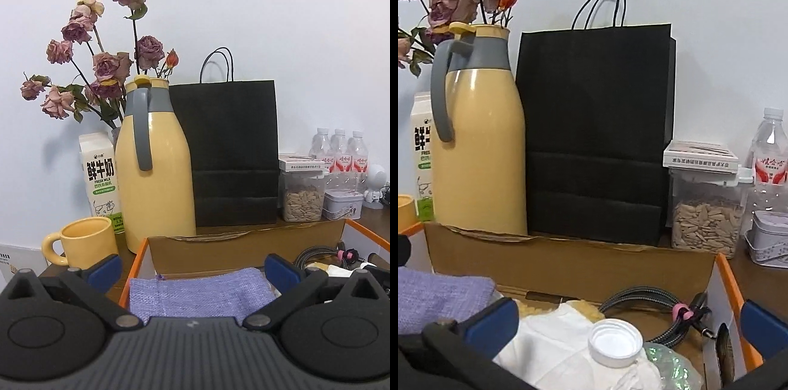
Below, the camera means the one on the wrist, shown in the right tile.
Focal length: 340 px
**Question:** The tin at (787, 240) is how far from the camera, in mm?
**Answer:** 444 millimeters.

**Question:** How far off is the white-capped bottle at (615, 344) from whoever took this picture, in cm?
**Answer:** 17.5 centimeters.

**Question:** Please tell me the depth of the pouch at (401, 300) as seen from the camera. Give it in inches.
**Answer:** 8.4 inches.

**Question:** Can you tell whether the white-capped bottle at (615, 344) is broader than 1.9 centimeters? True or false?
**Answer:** True.

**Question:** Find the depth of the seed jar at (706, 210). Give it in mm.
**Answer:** 463 millimeters.

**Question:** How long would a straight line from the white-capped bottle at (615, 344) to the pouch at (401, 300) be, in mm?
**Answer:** 172 millimeters.

